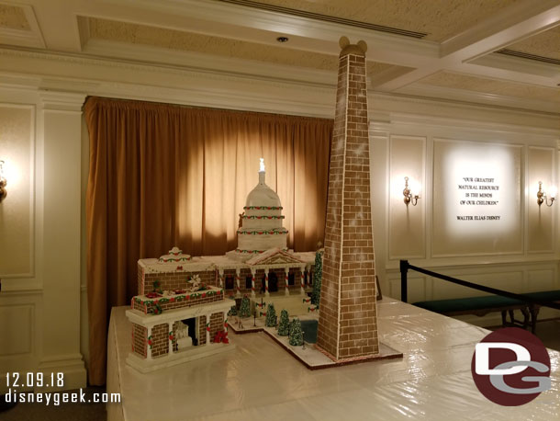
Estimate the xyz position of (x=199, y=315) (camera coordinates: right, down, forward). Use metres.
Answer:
(-0.55, 0.72, 3.01)

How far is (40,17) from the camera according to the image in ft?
11.4

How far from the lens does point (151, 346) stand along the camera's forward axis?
273cm

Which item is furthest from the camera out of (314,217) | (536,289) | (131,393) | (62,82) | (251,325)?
(536,289)

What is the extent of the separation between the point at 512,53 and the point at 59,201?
4.94m

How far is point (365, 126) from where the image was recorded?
300 cm

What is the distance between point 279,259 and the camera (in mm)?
4133

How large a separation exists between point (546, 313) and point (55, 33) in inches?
298

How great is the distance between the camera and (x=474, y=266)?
20.8 ft

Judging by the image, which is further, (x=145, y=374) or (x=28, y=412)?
(x=28, y=412)

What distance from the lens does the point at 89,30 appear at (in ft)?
13.2

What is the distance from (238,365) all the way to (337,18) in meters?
2.98

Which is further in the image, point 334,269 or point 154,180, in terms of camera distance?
point 154,180

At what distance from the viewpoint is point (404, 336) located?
348cm

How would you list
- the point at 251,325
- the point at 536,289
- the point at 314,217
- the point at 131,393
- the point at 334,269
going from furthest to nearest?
the point at 536,289 > the point at 314,217 > the point at 251,325 > the point at 334,269 > the point at 131,393

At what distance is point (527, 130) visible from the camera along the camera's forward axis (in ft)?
21.9

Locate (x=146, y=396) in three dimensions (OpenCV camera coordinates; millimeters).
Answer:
(-723, 1006, 2363)

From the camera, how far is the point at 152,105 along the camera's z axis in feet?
15.1

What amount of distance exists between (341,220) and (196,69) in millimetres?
2720

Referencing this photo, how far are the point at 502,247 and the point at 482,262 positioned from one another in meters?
0.47

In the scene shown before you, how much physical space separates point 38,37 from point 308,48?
2.44 meters

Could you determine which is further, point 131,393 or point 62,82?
point 62,82

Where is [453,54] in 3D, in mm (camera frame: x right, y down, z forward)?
(1722, -1548, 4344)
